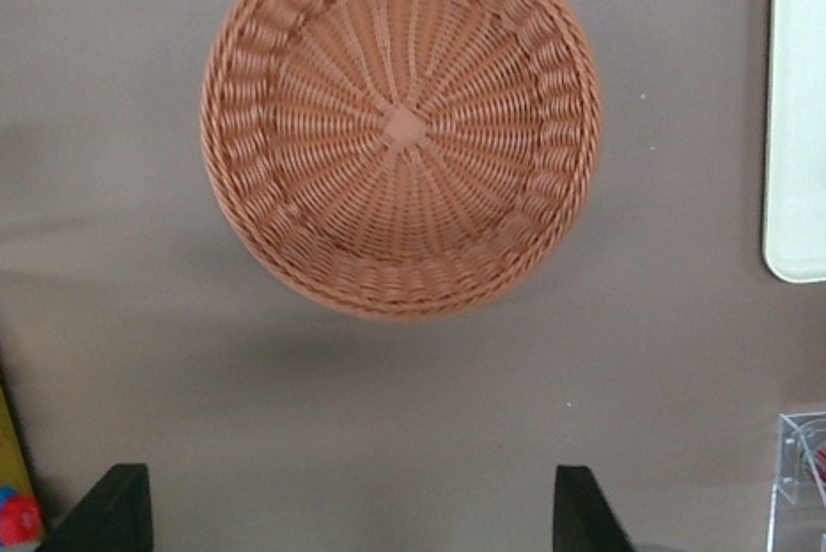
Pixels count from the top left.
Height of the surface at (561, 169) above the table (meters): 0.041
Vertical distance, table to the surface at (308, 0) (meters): 0.022
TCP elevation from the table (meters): 0.420
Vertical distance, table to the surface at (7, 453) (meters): 0.037
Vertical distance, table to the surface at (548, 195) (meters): 0.038
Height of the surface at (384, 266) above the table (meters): 0.020
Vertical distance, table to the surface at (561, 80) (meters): 0.039
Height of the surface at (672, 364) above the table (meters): 0.000
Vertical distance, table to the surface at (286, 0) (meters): 0.035
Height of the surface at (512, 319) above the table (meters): 0.000
